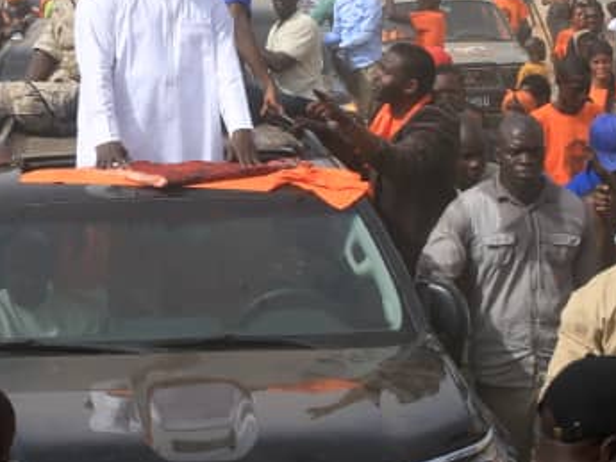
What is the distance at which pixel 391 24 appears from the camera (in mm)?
20697

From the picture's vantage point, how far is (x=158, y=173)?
793 centimetres

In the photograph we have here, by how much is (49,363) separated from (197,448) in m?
0.83

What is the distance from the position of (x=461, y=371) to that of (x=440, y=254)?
2.00 feet

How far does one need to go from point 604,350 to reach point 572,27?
16533 mm

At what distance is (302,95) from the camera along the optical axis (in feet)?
38.2

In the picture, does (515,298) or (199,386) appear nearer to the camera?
(199,386)

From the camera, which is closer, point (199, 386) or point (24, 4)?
point (199, 386)

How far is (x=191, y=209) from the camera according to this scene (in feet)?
25.5

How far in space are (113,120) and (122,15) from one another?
0.45 m

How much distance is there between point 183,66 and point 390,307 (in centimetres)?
185

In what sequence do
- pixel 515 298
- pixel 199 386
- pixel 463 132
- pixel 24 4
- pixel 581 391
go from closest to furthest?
pixel 581 391, pixel 199 386, pixel 515 298, pixel 463 132, pixel 24 4

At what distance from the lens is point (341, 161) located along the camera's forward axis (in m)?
9.43

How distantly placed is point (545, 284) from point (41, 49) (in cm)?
422

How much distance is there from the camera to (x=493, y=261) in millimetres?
8140

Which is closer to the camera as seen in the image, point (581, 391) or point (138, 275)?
point (581, 391)

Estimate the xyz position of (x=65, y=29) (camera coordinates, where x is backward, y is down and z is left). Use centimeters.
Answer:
(-1143, -99, 119)

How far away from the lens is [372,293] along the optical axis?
7662mm

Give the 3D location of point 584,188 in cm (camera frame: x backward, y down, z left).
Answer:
(-1002, -18, -116)

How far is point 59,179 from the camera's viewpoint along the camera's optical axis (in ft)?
26.4

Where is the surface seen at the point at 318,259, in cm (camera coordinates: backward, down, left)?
(-771, 9, -3)

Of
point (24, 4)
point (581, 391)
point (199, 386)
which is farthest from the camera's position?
point (24, 4)

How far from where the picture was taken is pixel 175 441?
258 inches
